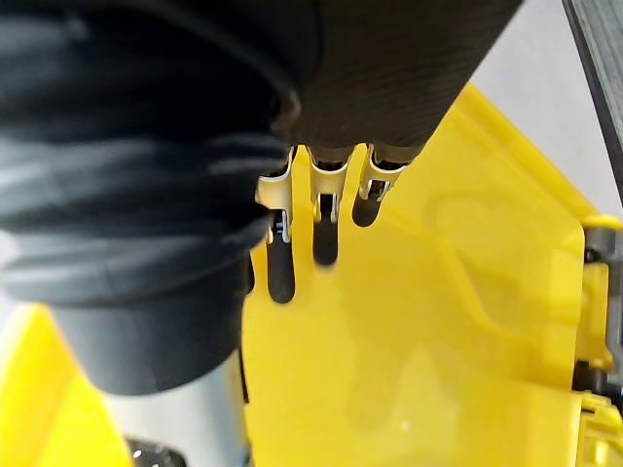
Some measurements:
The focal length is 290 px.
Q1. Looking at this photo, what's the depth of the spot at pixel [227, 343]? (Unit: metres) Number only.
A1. 0.060

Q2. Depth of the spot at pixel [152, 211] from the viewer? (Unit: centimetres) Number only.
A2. 4.5

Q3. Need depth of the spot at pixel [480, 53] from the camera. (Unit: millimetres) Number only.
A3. 61

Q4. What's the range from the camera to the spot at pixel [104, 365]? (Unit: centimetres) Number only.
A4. 5.2

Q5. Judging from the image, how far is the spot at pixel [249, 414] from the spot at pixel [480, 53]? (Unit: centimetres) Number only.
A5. 17.5

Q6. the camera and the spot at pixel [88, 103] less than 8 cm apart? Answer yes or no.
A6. Yes.

